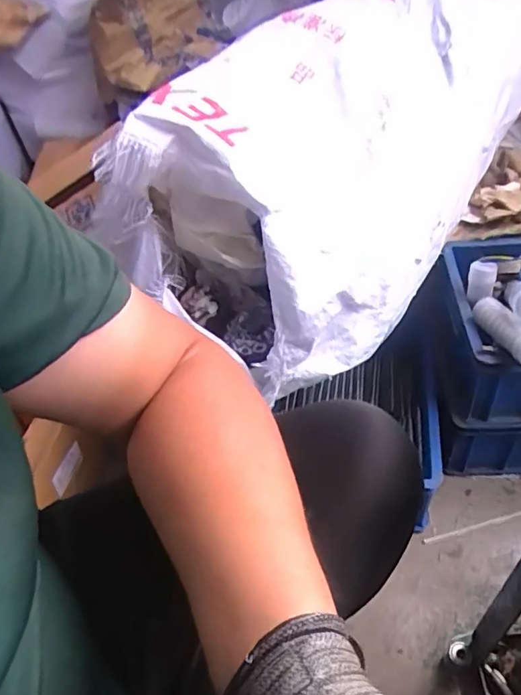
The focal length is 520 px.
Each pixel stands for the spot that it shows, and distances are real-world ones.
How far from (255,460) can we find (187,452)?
4.0cm

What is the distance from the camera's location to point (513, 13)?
836 millimetres

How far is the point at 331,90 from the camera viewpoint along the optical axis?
75.6 centimetres

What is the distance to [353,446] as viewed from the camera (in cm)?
39.9

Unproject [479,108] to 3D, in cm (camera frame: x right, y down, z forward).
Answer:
(35.1, -37.5, 86.6)

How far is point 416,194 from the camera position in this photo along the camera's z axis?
2.378 ft

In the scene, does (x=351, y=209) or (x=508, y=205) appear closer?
(x=351, y=209)

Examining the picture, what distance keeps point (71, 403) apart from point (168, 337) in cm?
7.7

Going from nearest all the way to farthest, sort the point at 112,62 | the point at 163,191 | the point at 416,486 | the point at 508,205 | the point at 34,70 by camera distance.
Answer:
the point at 416,486, the point at 163,191, the point at 508,205, the point at 112,62, the point at 34,70

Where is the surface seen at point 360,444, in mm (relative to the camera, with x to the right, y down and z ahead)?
(78, 77, 397)

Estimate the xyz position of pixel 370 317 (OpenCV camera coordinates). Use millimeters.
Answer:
(150, -37, 708)

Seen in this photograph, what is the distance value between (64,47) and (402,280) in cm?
122.0

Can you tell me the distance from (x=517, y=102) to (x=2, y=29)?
3.898 ft

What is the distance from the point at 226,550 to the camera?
253 millimetres

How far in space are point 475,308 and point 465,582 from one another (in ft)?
1.35

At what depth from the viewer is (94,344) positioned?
0.31 m

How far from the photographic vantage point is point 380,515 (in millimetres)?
387

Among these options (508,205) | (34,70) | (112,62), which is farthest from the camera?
(34,70)

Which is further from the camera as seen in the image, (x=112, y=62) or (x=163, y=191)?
(x=112, y=62)

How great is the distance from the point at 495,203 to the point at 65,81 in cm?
117.8

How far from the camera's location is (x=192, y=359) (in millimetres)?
353

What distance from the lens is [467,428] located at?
800 mm

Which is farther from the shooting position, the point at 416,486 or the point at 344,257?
the point at 344,257
